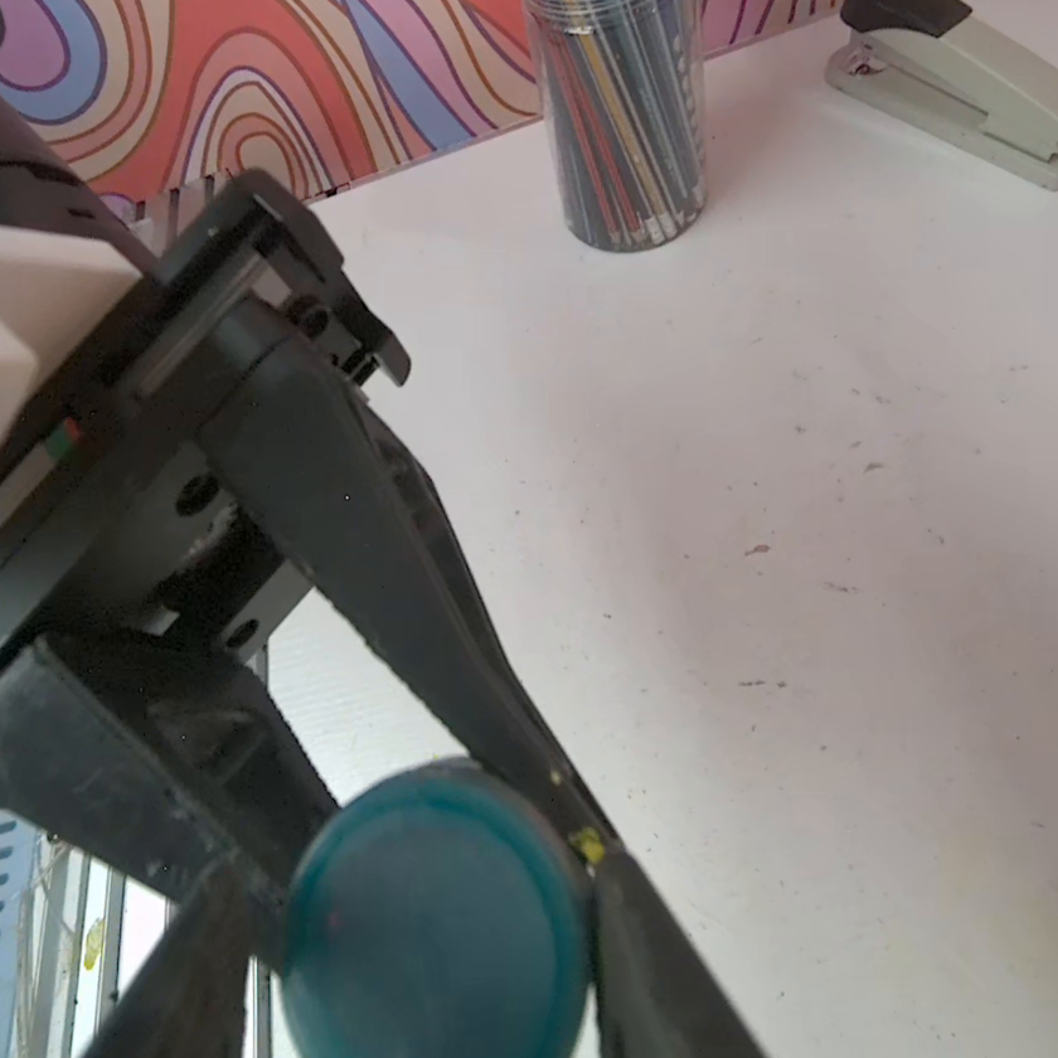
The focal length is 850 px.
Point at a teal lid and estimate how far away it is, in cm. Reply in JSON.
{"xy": [435, 961], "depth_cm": 8.8}
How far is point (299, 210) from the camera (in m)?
0.139
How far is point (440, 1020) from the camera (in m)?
0.086
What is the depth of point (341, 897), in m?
0.092
